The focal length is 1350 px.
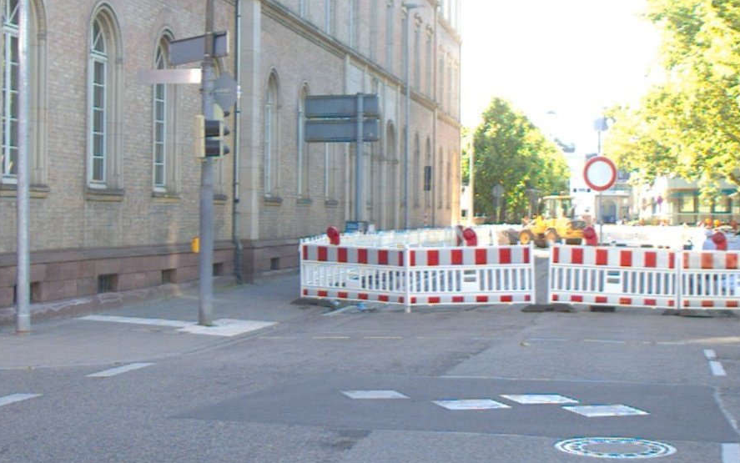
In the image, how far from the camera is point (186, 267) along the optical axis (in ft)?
81.5

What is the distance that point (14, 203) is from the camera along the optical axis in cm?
1775

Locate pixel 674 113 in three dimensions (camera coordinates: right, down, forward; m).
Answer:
(16.90, -6.23, 75.70)

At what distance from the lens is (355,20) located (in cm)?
4058

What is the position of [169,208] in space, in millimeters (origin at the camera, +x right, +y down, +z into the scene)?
(-3605, -402, 24068)

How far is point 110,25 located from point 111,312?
4.46 metres

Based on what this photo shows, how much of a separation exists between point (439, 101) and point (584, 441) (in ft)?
178

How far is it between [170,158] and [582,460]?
17.2 metres

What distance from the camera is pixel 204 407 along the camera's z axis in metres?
10.3

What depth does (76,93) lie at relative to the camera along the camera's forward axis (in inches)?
778

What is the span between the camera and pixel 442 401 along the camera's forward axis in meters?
11.0

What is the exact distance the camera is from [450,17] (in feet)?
217

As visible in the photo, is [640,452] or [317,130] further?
[317,130]

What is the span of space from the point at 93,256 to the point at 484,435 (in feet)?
40.4

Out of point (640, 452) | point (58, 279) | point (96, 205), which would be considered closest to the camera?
point (640, 452)

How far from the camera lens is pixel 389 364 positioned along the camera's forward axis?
45.4ft

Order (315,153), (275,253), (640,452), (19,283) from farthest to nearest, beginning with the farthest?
(315,153)
(275,253)
(19,283)
(640,452)

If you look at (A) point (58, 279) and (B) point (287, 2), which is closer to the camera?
(A) point (58, 279)

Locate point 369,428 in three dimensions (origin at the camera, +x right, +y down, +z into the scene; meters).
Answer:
(-0.01, 1.31, 9.46)

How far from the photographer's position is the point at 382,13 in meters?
44.7

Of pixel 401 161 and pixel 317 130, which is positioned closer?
pixel 317 130

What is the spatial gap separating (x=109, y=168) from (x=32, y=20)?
11.7 ft

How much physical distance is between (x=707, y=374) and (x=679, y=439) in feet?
13.3
